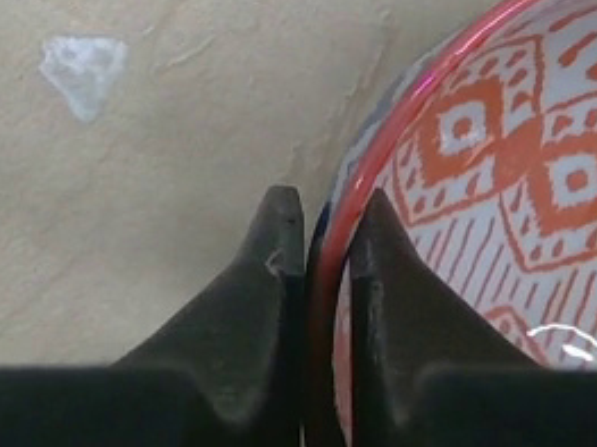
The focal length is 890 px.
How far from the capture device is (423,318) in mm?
91

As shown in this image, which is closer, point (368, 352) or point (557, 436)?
point (557, 436)

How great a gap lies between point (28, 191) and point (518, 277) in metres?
0.099

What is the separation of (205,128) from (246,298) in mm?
89

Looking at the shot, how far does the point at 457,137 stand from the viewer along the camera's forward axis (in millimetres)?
159

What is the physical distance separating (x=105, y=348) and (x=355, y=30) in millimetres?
85

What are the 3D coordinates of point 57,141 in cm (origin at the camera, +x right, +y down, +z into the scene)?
(-4.8, -1.7, 18.1)

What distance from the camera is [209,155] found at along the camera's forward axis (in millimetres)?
184

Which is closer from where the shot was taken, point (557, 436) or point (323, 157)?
point (557, 436)

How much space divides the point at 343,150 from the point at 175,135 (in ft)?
0.114

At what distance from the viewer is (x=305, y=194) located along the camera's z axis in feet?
0.614

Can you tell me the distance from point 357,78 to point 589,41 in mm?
49

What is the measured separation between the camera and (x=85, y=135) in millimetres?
181

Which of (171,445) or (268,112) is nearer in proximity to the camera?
(171,445)

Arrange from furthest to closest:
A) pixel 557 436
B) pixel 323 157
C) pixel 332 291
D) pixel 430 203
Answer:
pixel 323 157 > pixel 430 203 > pixel 332 291 > pixel 557 436

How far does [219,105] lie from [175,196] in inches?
0.82

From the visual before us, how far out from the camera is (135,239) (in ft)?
0.616

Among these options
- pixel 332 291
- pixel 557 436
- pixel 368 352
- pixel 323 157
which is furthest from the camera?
pixel 323 157

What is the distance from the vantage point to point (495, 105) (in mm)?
158

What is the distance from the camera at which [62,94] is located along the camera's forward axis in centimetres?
17.8

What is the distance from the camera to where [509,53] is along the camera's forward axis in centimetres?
15.1

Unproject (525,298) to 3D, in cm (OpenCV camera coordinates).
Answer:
(4.4, 1.4, 17.4)

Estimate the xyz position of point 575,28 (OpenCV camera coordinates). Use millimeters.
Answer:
(47, -33, 147)
